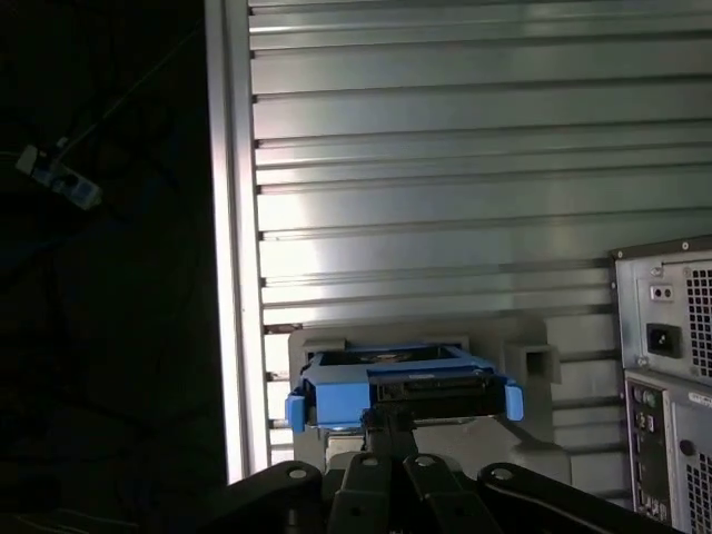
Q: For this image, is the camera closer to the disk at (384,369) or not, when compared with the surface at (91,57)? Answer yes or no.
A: yes
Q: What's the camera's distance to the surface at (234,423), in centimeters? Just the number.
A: 36.2
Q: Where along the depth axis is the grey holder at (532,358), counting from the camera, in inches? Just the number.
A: 13.5
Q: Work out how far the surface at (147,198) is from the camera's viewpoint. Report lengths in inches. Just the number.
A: 45.8
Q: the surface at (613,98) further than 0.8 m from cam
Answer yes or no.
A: no
